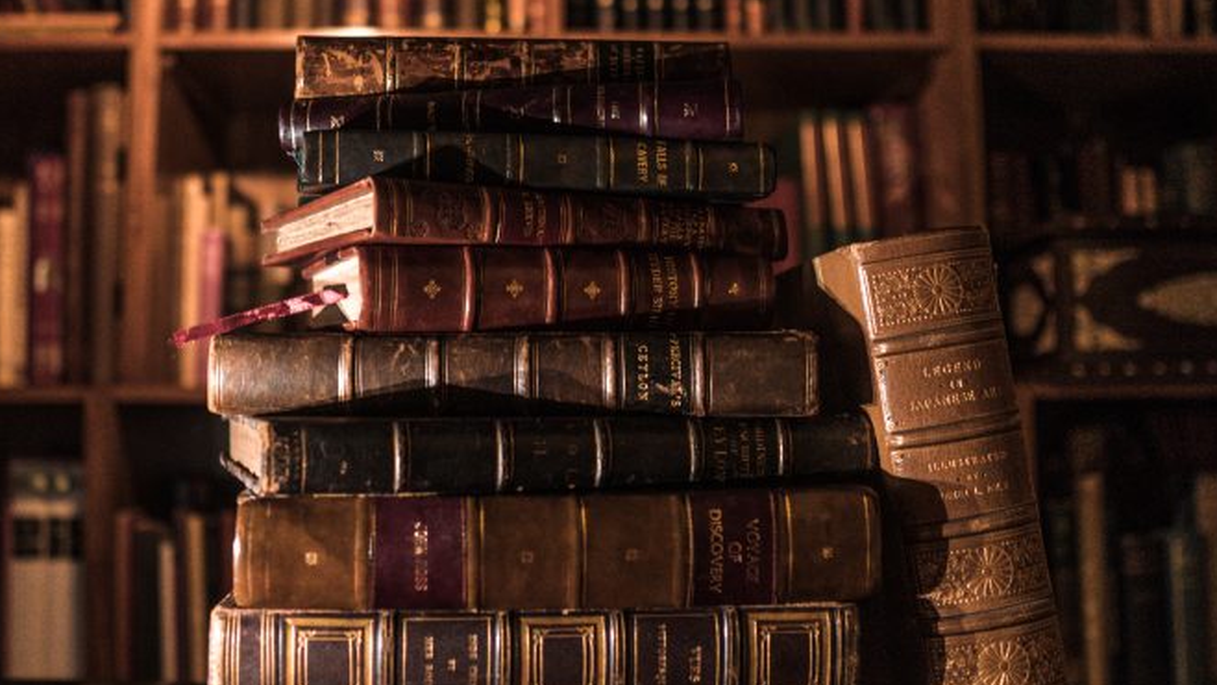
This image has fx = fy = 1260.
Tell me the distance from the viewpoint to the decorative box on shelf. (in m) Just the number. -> 0.954
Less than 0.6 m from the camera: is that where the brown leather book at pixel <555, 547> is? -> yes
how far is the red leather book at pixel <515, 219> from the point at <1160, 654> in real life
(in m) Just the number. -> 0.771
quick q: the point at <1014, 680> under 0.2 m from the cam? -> no
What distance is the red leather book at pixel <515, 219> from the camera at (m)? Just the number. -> 0.485
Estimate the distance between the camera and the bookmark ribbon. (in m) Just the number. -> 0.503
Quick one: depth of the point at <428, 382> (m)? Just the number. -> 0.467
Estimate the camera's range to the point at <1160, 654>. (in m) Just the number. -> 0.997
